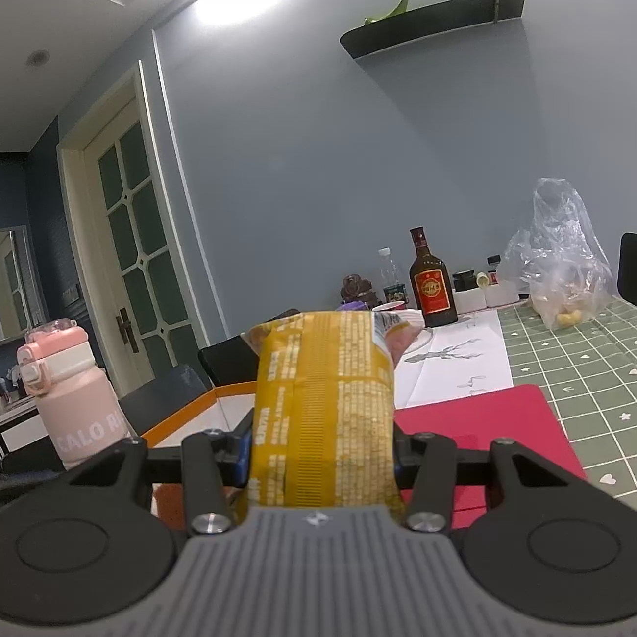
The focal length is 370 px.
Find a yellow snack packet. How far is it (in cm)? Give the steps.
Pixel: (324, 399)
Endpoints: (254, 411), (392, 416)
Span in pixels = sqrt((392 - 254)^2 + (416 - 411)^2) = 138 px
True span: about 4.3 cm
Depth = focal length * true span / span in pixels = 370 * 4.3 / 138 = 11.5 cm
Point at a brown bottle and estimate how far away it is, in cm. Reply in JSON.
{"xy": [429, 280], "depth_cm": 85.2}
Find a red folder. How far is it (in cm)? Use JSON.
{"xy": [520, 414], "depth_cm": 17.3}
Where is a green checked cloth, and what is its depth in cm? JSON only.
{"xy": [631, 390], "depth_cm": 30.1}
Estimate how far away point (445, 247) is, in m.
0.98
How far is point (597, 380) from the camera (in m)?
0.36
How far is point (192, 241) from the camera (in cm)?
129.3
